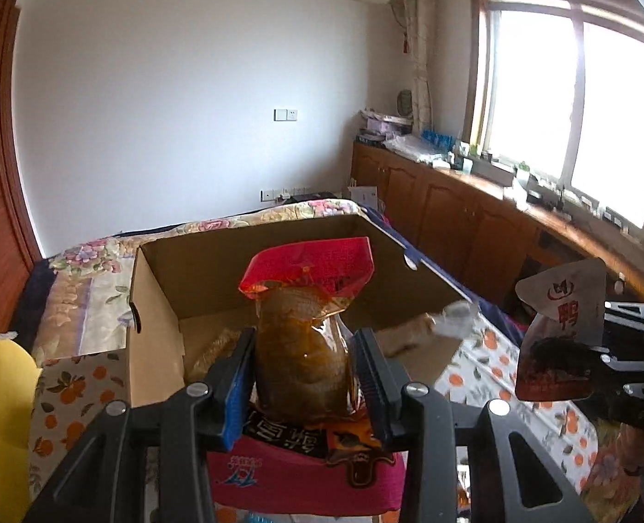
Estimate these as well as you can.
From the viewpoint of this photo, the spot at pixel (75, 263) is 0.75 m away.
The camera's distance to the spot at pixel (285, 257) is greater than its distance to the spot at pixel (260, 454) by 0.04 m.
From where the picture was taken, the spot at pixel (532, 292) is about 0.13 m away.
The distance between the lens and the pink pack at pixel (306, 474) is 0.08 m.
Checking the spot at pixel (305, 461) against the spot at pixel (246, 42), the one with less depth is the spot at pixel (305, 461).
